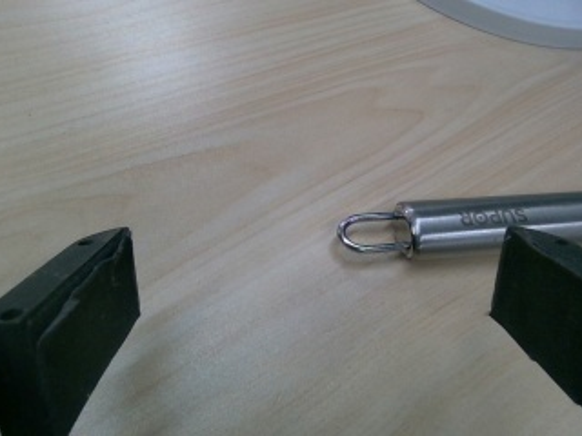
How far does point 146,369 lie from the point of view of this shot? Somewhere near 0.112 m.
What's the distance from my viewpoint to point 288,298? Close to 0.130 m.
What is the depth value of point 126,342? The camera is 0.115 m from point 126,342.
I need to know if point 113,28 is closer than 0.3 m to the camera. Yes.
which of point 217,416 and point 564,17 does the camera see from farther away Point 564,17 is further.
